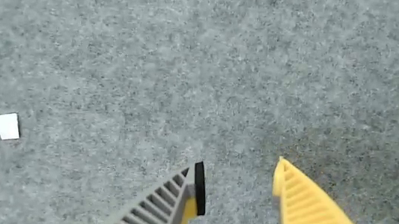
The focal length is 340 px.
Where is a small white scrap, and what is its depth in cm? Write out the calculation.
Pixel: (6, 126)
Edge pixels: (5, 113), (7, 139)
Span in the image = √((7 − 5)² + (139 − 113)²) = 26 px
True span ≈ 1.4 cm
Depth = focal length × true span / span in the image = 340 × 1.4 / 26 = 18.3 cm
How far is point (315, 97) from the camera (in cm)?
18.8
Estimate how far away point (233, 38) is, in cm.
18.9
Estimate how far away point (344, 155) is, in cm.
18.7
